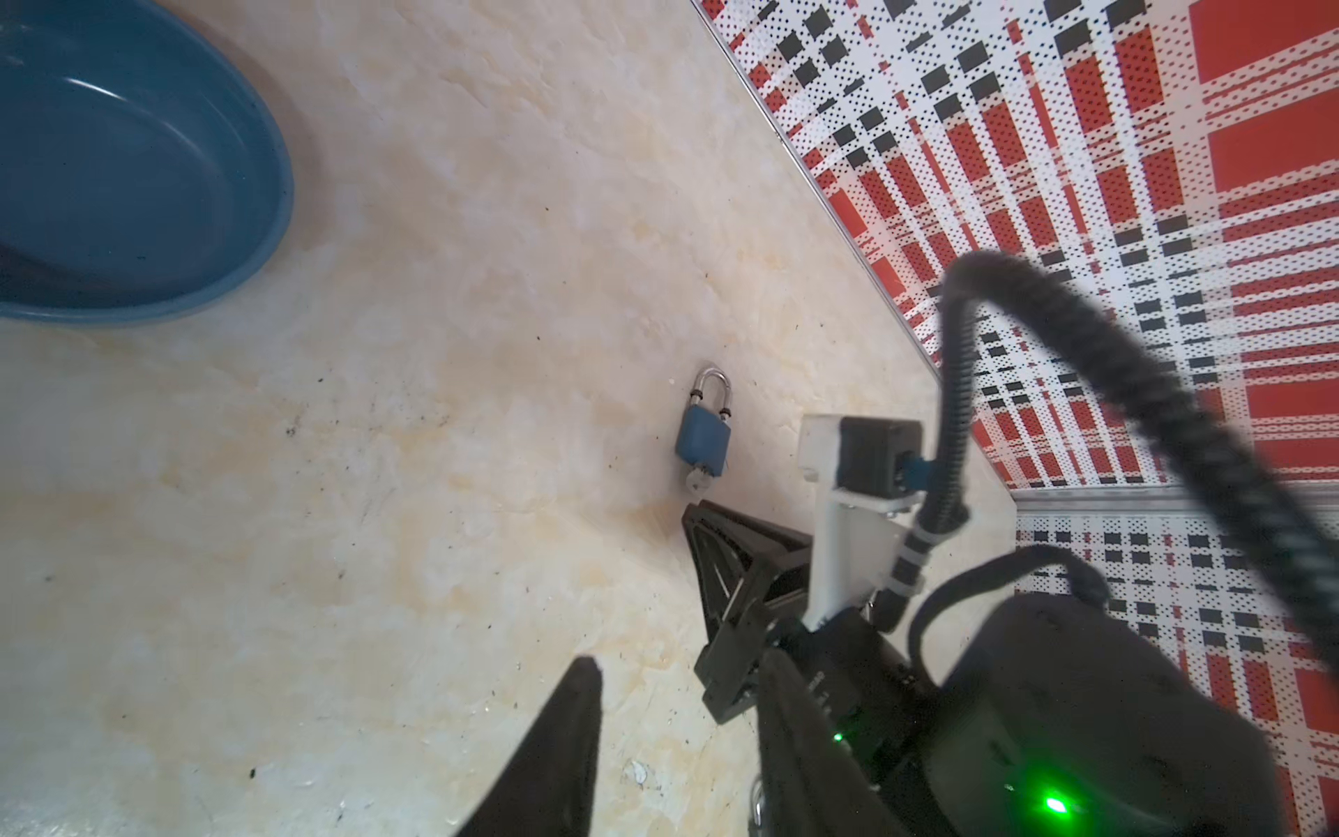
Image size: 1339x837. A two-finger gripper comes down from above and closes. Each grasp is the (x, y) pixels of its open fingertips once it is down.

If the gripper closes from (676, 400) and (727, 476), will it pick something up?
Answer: Yes

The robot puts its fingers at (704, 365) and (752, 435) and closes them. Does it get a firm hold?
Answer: No

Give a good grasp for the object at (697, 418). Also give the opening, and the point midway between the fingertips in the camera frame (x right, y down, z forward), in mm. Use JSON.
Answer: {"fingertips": [[670, 396], [731, 480]], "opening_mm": 87, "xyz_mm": [19, 19, 375]}

